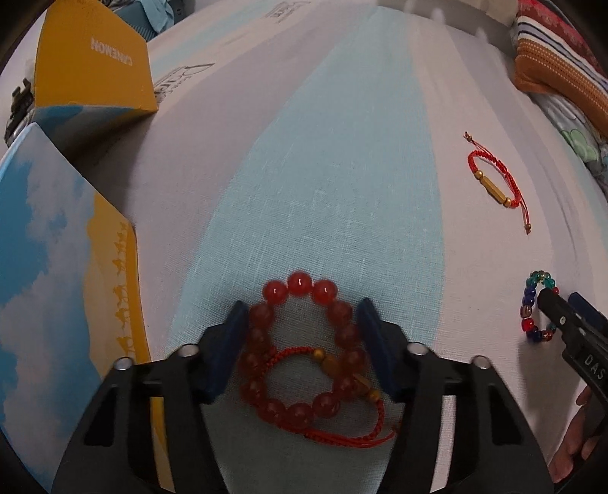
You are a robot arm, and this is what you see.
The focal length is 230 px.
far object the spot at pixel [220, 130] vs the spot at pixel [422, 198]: the spot at pixel [220, 130]
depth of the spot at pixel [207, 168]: 16.5 centimetres
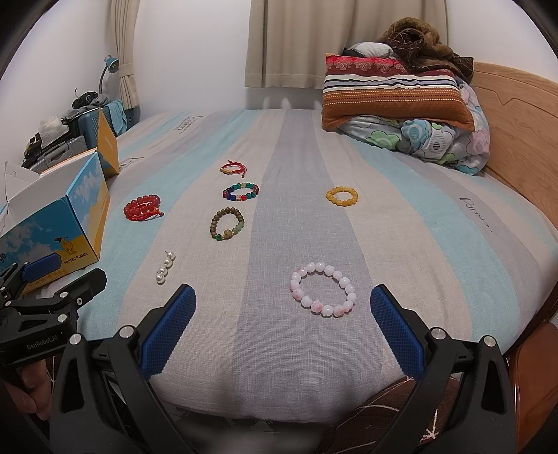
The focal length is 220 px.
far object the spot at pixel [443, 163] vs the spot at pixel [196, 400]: the spot at pixel [443, 163]
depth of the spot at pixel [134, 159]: 63.0 centimetres
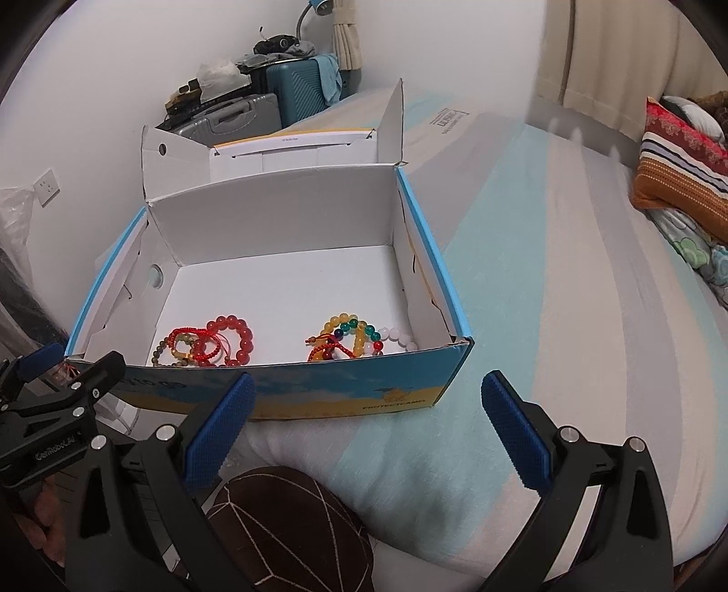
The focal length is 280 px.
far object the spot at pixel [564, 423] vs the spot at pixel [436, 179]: the spot at pixel [436, 179]
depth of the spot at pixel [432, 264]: 20.0 centimetres
